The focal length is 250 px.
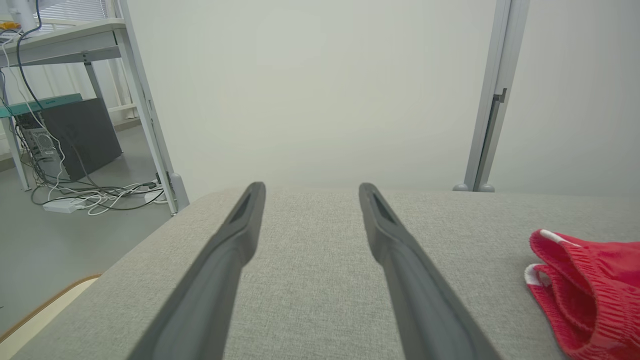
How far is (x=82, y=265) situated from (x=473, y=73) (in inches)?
55.72

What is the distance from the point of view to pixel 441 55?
59.7cm

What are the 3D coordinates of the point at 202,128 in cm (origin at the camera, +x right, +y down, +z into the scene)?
(-39.3, -14.0, 81.8)

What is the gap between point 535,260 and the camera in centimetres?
26.0

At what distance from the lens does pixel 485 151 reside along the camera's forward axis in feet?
2.23

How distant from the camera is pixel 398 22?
1.927 ft

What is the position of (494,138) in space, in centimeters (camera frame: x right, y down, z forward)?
(46.9, -8.6, 65.4)

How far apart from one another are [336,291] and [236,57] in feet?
2.24

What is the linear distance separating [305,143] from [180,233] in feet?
1.50

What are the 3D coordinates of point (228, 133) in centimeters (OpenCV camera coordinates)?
(-29.9, -12.0, 80.3)

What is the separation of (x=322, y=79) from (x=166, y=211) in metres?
0.97

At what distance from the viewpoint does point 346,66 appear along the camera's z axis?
0.65 meters

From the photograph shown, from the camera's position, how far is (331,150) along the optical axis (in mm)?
750

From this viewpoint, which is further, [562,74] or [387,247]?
[562,74]

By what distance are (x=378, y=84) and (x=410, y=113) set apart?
0.387 ft

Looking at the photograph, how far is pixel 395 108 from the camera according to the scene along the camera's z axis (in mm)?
666

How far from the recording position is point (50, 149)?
4.524 ft

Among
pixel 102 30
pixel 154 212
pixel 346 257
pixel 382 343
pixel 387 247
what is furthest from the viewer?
pixel 154 212

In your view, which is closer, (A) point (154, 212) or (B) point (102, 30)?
(B) point (102, 30)

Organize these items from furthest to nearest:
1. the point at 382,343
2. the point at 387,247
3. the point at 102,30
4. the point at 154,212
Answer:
the point at 154,212 > the point at 102,30 > the point at 382,343 > the point at 387,247

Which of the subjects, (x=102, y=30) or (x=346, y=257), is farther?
(x=102, y=30)

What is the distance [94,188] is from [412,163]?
1.76 metres

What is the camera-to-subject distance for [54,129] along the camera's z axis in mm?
1367
